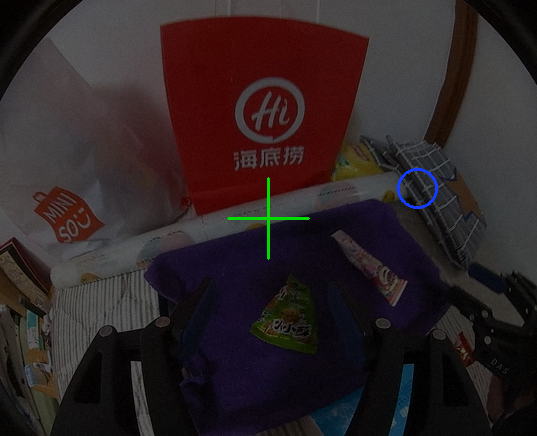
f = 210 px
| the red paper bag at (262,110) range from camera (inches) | 8.5 |
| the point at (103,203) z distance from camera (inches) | 7.1 |
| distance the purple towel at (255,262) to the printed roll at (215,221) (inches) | 2.8 |
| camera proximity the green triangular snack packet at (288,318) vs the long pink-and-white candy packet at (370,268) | green triangular snack packet |
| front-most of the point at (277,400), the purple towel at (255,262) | point at (277,400) |
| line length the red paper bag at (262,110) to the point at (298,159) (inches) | 3.6 |
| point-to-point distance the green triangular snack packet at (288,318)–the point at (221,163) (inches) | 7.7 |
